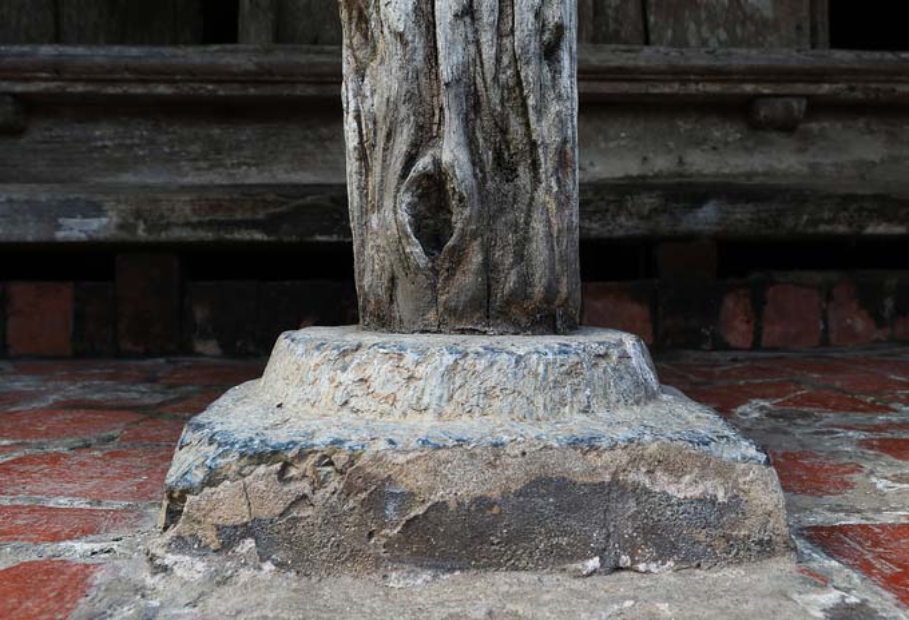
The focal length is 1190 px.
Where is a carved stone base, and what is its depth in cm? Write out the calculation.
Location: (468, 461)
Opposite edges: (179, 450), (773, 472)
Size in the image = √((773 - 179)² + (472 - 450)²) = 594 px
Actual size ≈ 42.0 cm
Distance from the camera = focal length · actual size / size in the image = 1190 · 42.0 / 594 = 84.1 cm
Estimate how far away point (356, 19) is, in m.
0.931
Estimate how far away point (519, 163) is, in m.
0.921
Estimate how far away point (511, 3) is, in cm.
90.4
